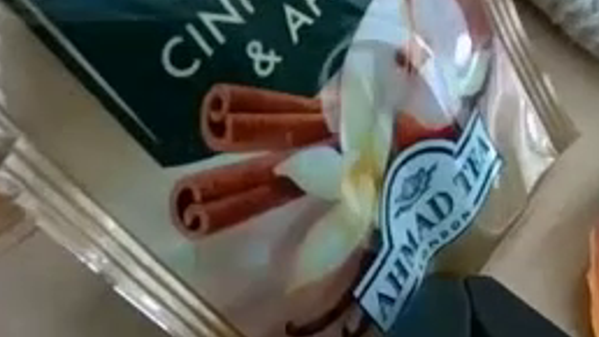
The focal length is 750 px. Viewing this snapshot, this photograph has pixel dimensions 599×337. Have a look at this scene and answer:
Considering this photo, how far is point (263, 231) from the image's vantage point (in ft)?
0.25

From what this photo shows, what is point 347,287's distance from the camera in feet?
0.27

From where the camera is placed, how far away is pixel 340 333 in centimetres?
8.3

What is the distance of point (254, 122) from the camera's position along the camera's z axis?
0.240ft

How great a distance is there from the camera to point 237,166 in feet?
0.24

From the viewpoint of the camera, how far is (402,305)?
89 mm

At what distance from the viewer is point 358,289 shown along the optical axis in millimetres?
83
